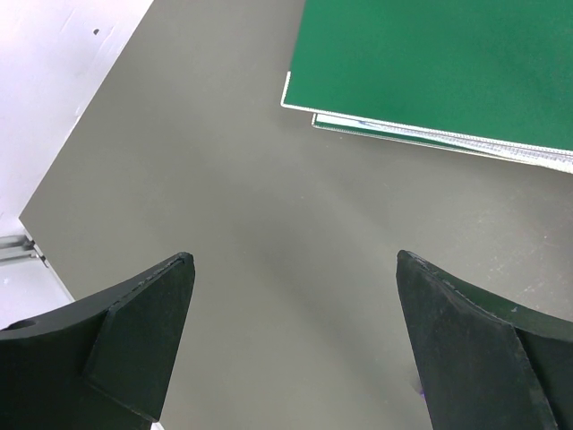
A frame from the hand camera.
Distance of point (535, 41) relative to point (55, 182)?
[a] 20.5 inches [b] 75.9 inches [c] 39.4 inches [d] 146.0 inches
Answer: a
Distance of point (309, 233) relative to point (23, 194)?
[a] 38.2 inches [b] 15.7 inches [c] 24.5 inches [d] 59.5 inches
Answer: b
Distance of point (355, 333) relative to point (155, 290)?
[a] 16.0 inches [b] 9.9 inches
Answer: b
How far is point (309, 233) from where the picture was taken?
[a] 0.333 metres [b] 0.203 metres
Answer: a
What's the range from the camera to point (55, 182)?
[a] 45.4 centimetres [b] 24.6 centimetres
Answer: a
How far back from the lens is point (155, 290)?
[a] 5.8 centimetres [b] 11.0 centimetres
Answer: b
